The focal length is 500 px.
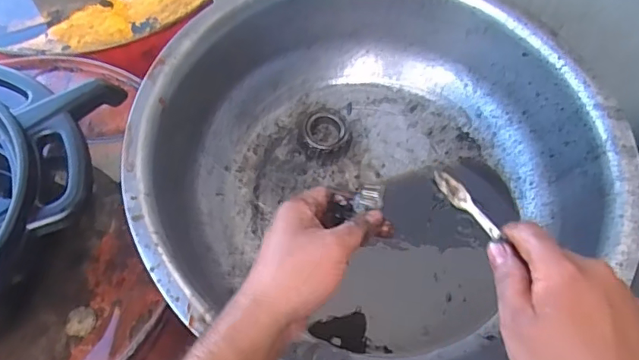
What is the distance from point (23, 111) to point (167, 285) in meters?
0.334

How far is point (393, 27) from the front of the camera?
0.696 metres

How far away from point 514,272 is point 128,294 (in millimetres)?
441

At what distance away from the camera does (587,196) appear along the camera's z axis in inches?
21.62

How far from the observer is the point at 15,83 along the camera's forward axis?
25.43 inches

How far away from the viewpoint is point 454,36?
2.210 ft

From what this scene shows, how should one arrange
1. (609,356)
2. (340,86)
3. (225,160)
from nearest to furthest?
(609,356) < (225,160) < (340,86)

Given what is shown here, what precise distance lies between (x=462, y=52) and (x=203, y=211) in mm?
403

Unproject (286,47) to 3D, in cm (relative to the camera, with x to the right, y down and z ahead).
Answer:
(-4.5, -18.1, 68.6)

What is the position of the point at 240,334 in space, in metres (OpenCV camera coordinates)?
(-0.051, 0.100, 0.325)

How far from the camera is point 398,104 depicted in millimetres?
727

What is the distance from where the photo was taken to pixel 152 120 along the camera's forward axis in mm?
531

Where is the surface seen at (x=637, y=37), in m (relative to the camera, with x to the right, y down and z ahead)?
(0.471, -0.210, 0.744)

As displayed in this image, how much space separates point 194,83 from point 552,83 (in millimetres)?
424

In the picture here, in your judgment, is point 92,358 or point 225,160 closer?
point 92,358

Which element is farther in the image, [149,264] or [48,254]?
[48,254]

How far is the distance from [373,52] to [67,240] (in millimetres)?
476

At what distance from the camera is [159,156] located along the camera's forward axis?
1.737ft

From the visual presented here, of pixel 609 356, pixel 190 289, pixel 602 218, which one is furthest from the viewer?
pixel 602 218

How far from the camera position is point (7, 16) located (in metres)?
0.969

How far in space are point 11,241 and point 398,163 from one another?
1.497ft

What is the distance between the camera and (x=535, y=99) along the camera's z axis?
0.630 metres

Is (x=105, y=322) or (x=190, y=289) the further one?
(x=105, y=322)
